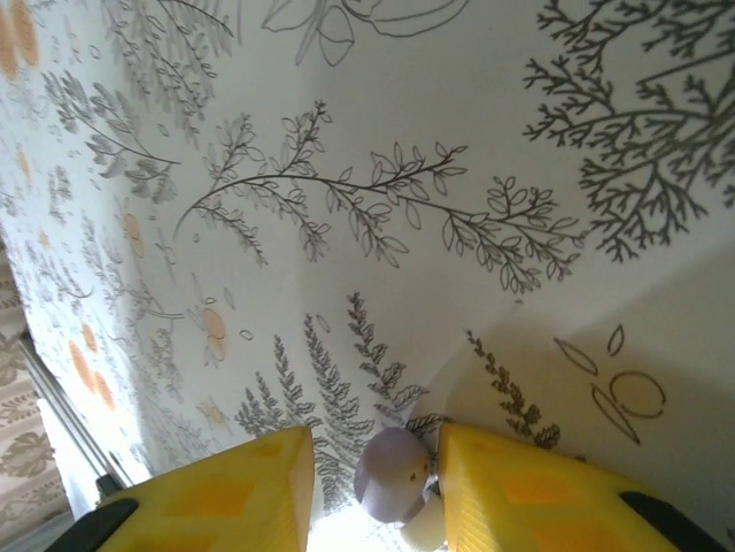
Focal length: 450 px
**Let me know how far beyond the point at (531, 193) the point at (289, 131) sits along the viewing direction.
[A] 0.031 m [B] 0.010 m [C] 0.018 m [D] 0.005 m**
[A]

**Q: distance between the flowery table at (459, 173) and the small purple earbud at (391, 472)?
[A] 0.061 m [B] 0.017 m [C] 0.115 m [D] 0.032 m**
[A]

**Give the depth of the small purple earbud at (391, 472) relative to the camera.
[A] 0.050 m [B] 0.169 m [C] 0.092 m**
[C]

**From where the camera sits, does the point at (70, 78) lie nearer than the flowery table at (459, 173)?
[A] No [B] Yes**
[A]

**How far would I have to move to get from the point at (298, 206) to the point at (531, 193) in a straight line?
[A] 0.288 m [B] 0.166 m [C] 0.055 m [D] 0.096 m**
[C]

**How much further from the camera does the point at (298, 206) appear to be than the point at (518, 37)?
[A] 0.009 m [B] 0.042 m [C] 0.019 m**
[B]

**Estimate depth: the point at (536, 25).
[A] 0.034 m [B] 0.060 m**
[B]

